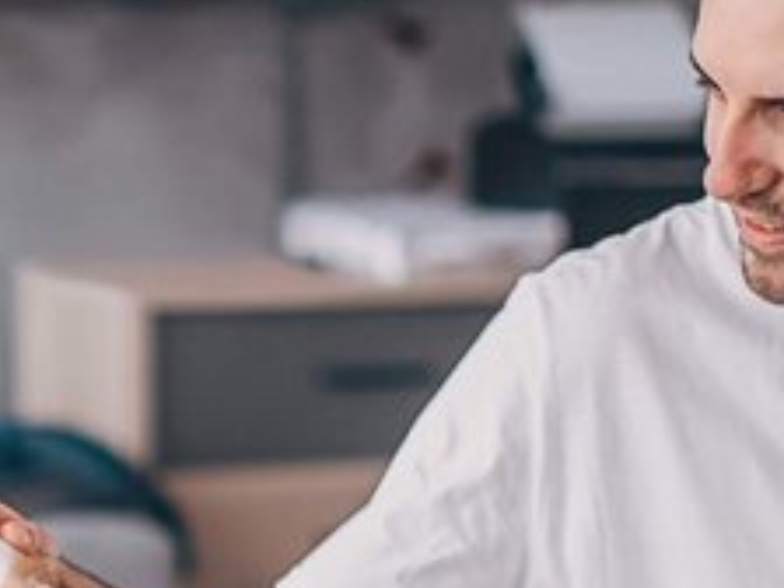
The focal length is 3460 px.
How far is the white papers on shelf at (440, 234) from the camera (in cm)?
454.7
